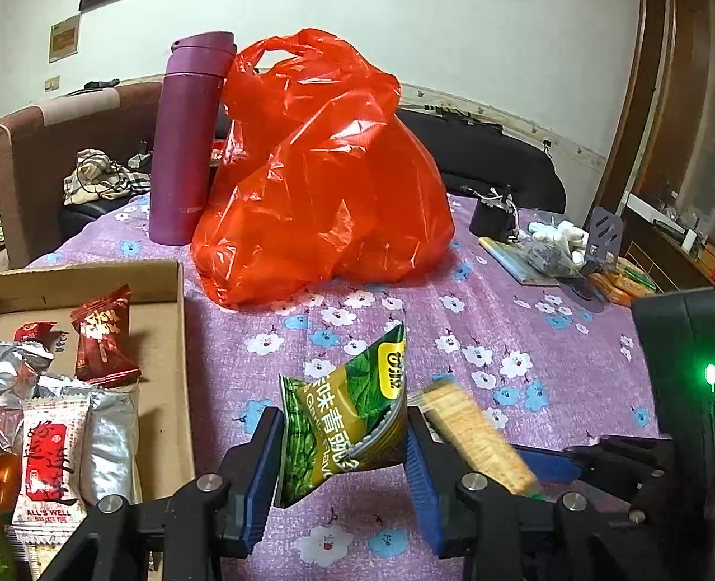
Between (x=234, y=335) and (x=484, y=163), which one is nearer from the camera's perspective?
(x=234, y=335)

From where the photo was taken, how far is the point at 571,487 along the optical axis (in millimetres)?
166

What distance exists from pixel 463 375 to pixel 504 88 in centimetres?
165.4

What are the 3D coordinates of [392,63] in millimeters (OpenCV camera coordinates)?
(173, -1068, 1352)

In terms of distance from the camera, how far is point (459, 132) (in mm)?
1365

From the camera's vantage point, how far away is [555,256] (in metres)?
0.41

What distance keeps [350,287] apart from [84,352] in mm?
221

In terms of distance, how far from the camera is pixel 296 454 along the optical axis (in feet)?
0.33

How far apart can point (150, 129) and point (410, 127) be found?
122.2 cm

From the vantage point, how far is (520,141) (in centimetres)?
138.1

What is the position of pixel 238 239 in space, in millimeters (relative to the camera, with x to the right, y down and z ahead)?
(-89, -40, 247)

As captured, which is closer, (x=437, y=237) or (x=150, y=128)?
(x=437, y=237)

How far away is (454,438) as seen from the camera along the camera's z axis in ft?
0.57

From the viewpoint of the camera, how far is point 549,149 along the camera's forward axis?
136.8 centimetres

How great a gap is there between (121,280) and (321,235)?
0.537 ft

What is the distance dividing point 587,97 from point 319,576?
6.675 feet

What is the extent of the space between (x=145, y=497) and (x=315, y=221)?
0.22m

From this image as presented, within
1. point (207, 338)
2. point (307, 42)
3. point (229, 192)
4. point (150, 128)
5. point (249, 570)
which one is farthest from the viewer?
point (150, 128)

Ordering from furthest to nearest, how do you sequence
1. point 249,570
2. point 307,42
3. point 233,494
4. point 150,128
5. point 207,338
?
1. point 150,128
2. point 307,42
3. point 207,338
4. point 249,570
5. point 233,494

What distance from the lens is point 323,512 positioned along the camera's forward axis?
0.475 feet

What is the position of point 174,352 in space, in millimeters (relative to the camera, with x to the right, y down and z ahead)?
(-125, 41, 209)

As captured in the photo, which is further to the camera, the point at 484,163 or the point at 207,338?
the point at 484,163

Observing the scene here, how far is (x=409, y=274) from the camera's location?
32.0 centimetres
